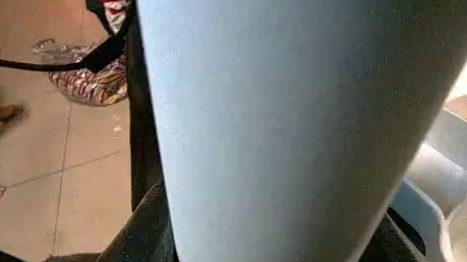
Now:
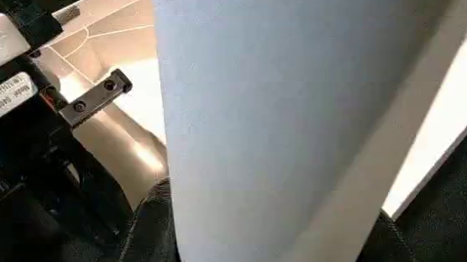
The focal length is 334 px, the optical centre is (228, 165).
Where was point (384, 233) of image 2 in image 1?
on the gripper
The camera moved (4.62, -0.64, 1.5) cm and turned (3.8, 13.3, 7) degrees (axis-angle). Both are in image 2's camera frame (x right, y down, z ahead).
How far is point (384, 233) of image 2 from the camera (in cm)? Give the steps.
In image 1: it moves with the camera, so can't triangulate
Estimated depth ≈ 7.6 cm
